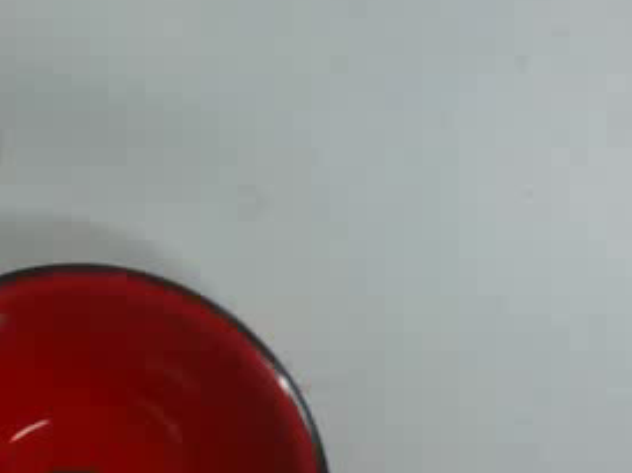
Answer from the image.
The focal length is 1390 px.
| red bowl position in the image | x=86, y=455 |
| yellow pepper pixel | no yellow pepper visible |
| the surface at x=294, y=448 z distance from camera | 428 mm |
